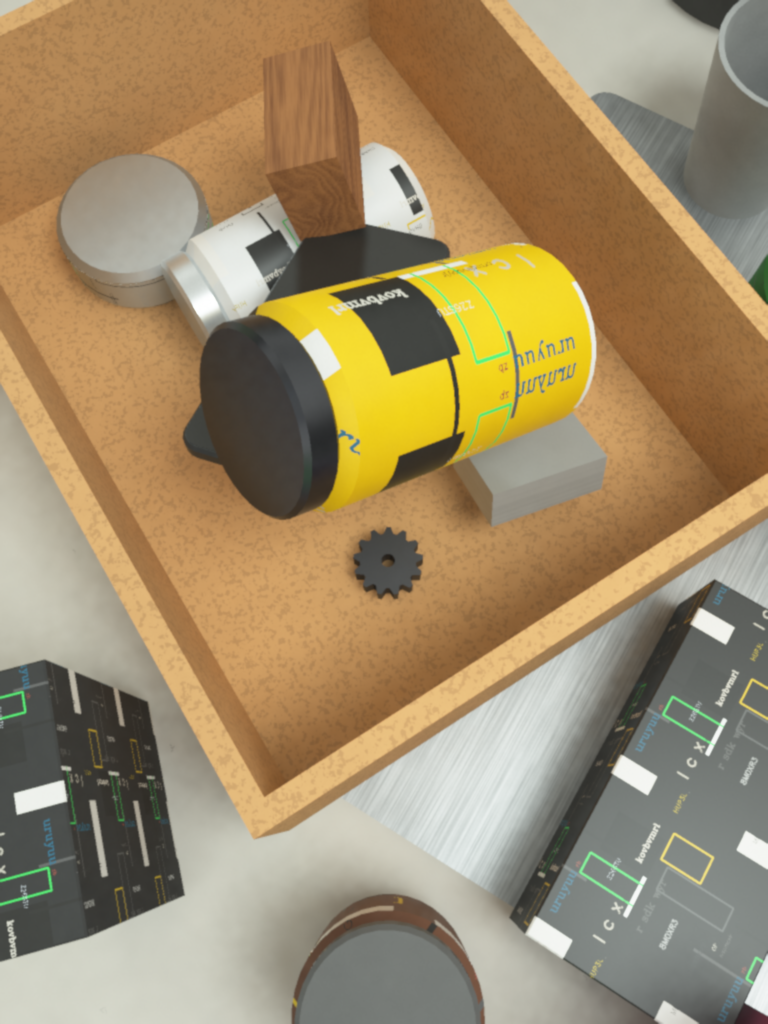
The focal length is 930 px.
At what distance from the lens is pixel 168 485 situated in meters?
0.511

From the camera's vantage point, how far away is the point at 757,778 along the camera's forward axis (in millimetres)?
406

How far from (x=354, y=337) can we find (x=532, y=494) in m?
0.164

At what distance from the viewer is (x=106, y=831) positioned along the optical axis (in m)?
0.358

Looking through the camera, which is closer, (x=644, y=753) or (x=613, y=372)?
(x=644, y=753)

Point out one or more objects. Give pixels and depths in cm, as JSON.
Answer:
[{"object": "block", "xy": [534, 471], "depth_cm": 45.2}, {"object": "can", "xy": [130, 226], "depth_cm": 52.0}]

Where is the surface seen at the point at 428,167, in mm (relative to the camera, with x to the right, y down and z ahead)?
(27, -210, 571)

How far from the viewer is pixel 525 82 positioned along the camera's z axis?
0.465 meters

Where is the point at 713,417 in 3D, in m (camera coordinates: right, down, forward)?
(0.168, -0.048, 0.477)

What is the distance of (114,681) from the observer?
48.4 centimetres

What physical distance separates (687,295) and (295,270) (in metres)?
0.187

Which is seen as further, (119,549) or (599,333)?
(599,333)

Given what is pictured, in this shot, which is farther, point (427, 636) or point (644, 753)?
point (427, 636)

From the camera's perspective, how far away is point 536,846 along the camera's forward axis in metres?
0.456

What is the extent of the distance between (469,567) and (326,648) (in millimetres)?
86

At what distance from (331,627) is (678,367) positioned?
224 millimetres

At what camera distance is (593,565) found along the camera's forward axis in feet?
1.624

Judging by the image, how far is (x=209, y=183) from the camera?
569 mm
